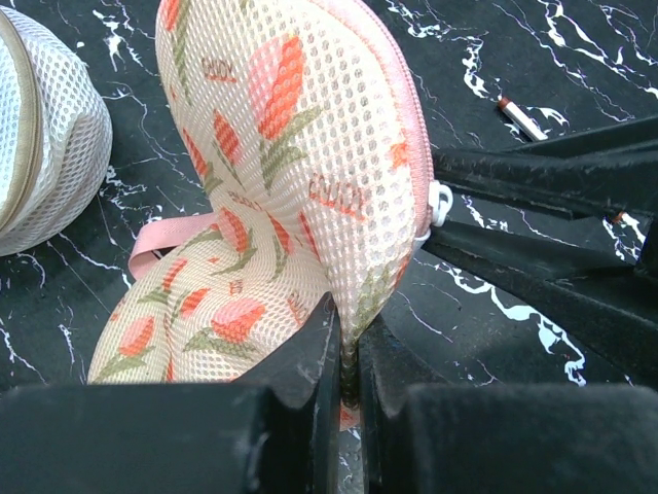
How far is the small white stick located at (521, 116) from where the picture was taken? Round it.
0.37 metres

How far is the bag located at (278, 154) from where the picture was taken? Round it.
0.12 metres

How far is the point at (225, 358) from where the picture was taken? Round it.
0.15 metres

How far is the point at (650, 22) from where the picture was taken? Round it.
0.43 metres

